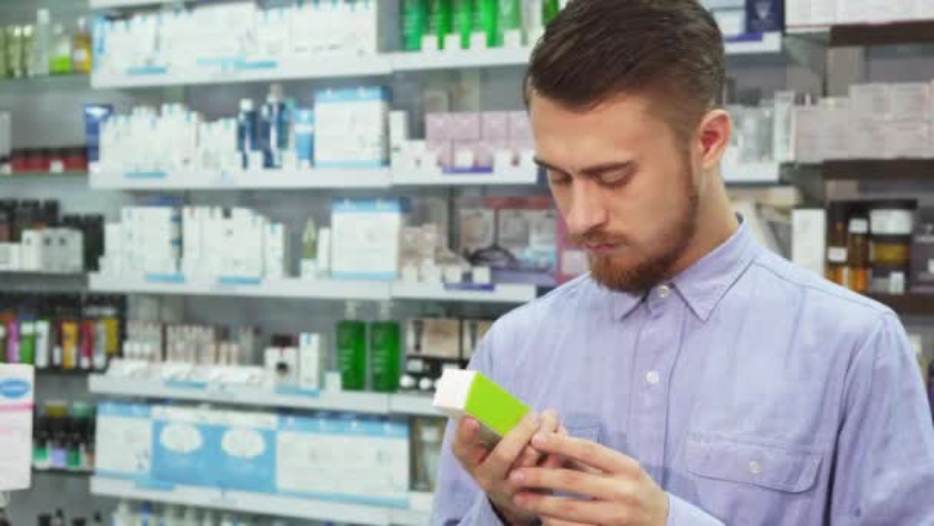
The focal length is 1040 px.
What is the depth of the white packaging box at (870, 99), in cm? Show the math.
Edge pixels: (848, 97), (891, 97)
True size ≈ 13.6 cm
Apparent size = 891 - 848 = 43 px
Distance from the camera = focal length × true size / apparent size = 1040 × 13.6 / 43 = 328.9 cm
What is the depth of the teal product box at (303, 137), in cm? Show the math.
Edge pixels: (303, 107), (303, 167)
True size ≈ 24.7 cm
Apparent size = 167 - 107 = 60 px
Distance from the camera = focal length × true size / apparent size = 1040 × 24.7 / 60 = 428.1 cm
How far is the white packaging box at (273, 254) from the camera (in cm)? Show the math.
Edge pixels: (273, 221), (275, 279)
True size ≈ 24.1 cm
Apparent size = √((275 - 273)² + (279 - 221)²) = 58 px
Distance from the camera = focal length × true size / apparent size = 1040 × 24.1 / 58 = 432.1 cm
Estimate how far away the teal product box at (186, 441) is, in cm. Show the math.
Edge pixels: (186, 408), (186, 484)
True size ≈ 32.9 cm
Apparent size = 484 - 408 = 76 px
Distance from the camera = focal length × true size / apparent size = 1040 × 32.9 / 76 = 450.2 cm
